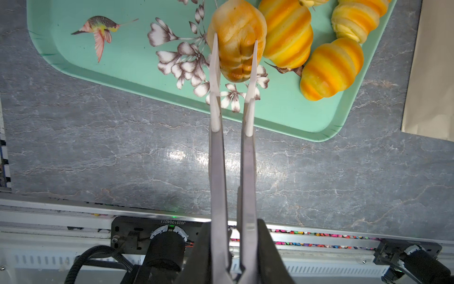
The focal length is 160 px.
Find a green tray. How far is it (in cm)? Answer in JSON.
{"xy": [126, 70], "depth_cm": 22.1}
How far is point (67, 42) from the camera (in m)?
0.204
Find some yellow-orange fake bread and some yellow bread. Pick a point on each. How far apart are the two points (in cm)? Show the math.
Yellow-orange fake bread: at (331, 69), depth ≈ 21.1 cm
Yellow bread: at (355, 18), depth ≈ 20.9 cm
Gap in the image plane ≈ 6.9 cm
Depth gap = 21.1 − 20.9 = 0.2 cm
Straight-line distance = √(gap in the image plane² + depth gap²) = √(6.9² + 0.2²) = 6.9 cm
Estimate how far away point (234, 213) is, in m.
0.315
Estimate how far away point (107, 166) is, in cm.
25.7
